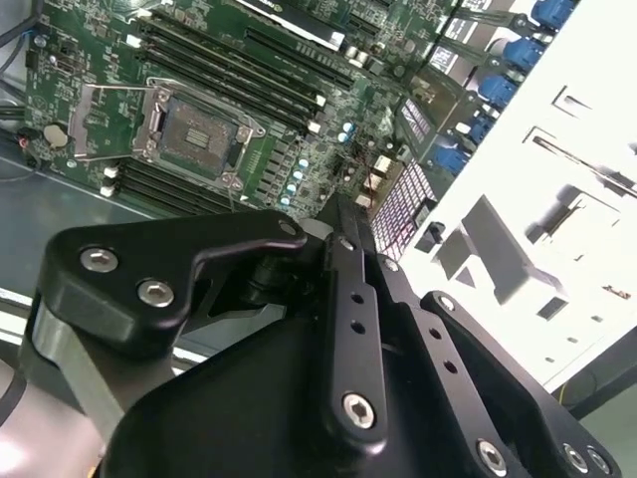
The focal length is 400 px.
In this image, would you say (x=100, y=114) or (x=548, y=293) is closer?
(x=548, y=293)

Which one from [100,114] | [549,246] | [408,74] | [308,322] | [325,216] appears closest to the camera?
[308,322]

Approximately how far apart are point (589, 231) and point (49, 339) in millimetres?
436

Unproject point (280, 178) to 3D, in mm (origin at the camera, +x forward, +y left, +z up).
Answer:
(361, 34, 53)

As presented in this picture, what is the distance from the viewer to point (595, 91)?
32.0 cm

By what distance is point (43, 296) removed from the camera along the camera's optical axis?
2.69 inches

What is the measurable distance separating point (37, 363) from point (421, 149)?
0.214m

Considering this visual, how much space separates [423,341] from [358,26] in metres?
0.272

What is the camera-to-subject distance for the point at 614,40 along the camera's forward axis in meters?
0.302

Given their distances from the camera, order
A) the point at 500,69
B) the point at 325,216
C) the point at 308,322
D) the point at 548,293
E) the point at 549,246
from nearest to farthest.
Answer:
the point at 308,322
the point at 325,216
the point at 500,69
the point at 548,293
the point at 549,246

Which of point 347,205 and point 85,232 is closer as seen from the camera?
point 85,232

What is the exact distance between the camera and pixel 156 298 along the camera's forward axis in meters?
0.069

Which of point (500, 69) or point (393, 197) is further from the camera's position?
point (393, 197)

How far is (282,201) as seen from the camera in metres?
0.364

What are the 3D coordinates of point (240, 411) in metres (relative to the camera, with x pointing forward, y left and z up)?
(0.062, 0.012, -0.028)

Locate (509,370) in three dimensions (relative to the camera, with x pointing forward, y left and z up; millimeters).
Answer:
(94, -46, -32)

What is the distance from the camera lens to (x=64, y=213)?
334 millimetres

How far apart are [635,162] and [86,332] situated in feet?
1.451

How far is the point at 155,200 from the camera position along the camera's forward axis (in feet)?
1.231

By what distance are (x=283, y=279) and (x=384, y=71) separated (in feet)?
0.828

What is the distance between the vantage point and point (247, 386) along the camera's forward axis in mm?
67

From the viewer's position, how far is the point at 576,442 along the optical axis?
0.260 ft

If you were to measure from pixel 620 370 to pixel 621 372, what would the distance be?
17mm
